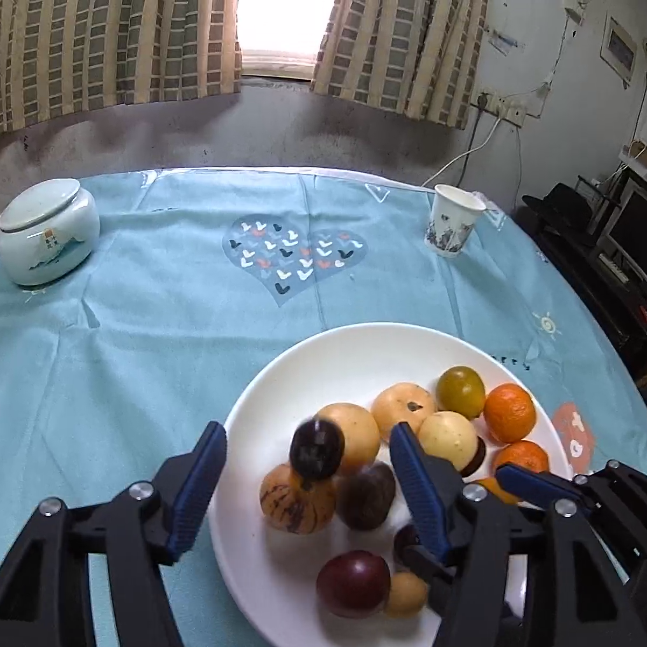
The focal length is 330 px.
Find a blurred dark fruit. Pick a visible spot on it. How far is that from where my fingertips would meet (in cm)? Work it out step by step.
Where the fingertips would meet: at (306, 428), depth ≈ 13.1 cm
Blurred dark fruit: at (316, 449), depth ≈ 14.8 cm
Forward = object depth - fingertip depth = 14.8 - 13.1 = 1.7 cm
Right of the fingertips ≈ 0.5 cm
Down from the fingertips ≈ 1.5 cm
Distance = sqrt(forward^2 + right^2 + down^2) = sqrt(1.7^2 + 0.5^2 + 1.5^2) = 2.3 cm
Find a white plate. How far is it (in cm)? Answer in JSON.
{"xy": [307, 371], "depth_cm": 22.4}
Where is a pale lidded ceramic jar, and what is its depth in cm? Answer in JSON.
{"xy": [48, 237], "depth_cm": 24.1}
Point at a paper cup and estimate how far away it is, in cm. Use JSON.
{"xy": [455, 225], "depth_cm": 36.9}
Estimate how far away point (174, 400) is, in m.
0.220
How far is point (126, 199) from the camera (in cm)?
39.6
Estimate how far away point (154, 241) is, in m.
0.339
